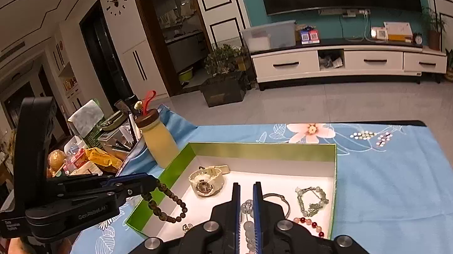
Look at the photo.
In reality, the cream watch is six centimetres wide.
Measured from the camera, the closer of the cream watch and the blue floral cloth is the blue floral cloth.
